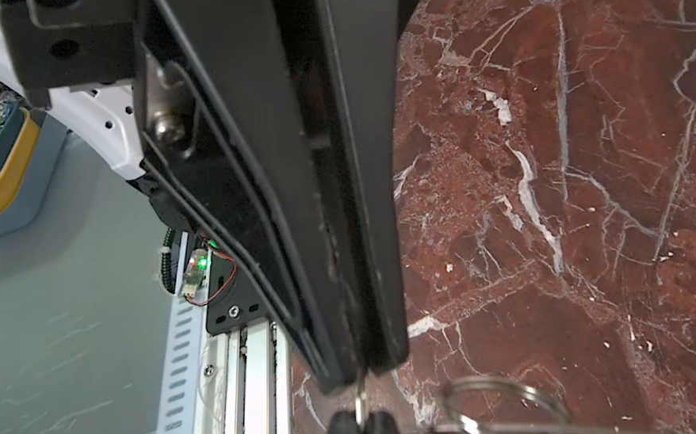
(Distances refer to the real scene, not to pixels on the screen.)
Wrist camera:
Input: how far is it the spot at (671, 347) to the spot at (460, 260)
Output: Roughly 15.4 centimeters in a straight line.
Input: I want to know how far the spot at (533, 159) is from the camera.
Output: I'd say 46.3 centimeters.
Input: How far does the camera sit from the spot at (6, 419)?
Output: I'd say 57.7 centimeters.
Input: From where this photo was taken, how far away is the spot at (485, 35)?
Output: It's about 55.6 centimeters away.
